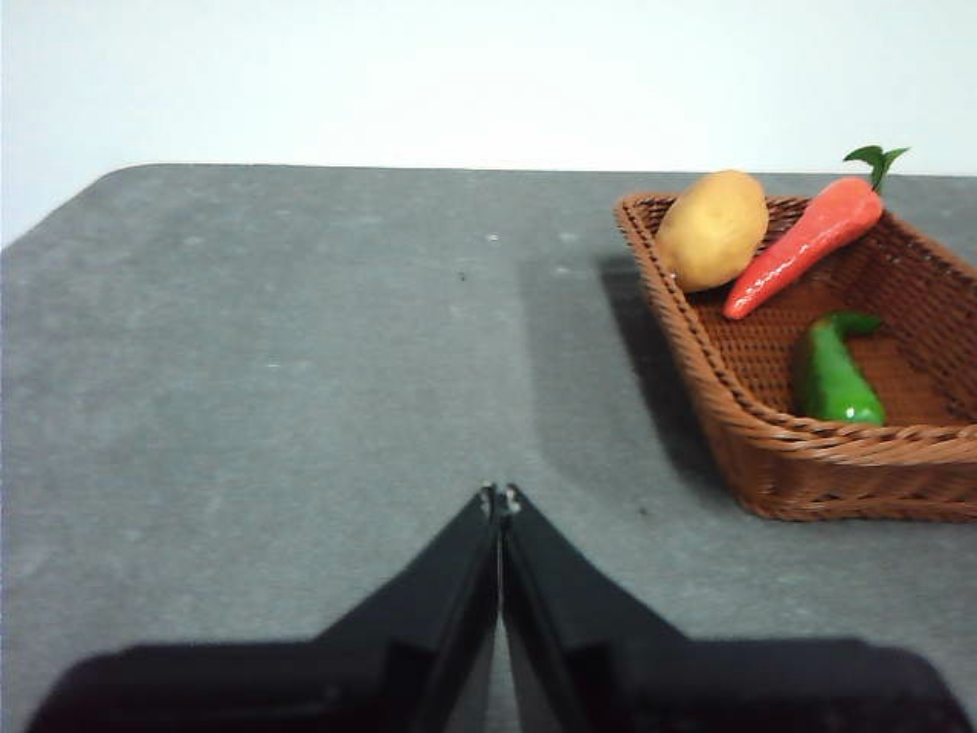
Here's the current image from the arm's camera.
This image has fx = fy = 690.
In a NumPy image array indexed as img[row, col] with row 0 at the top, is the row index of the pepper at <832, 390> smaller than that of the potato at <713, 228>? no
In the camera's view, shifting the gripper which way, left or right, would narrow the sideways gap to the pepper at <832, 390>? right
